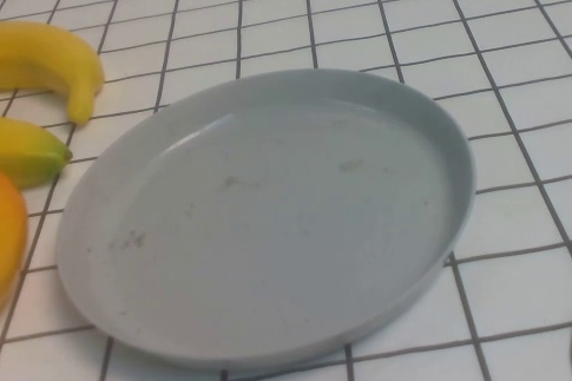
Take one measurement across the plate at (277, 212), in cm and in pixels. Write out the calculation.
True span ≈ 18.7 cm
Edge pixels: (65, 288), (470, 153)
Apparent span = √((470 − 65)² + (288 − 153)²) = 427 px
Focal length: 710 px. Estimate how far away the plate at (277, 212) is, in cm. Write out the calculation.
Distance = focal length × true span / apparent span = 710 × 18.7 / 427 = 31.1 cm
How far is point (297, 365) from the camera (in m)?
0.28
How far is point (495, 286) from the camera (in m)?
0.29
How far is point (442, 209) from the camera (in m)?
0.32
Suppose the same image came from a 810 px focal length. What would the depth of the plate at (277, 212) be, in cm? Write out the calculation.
Distance = focal length × true span / apparent span = 810 × 18.7 / 427 = 35.5 cm
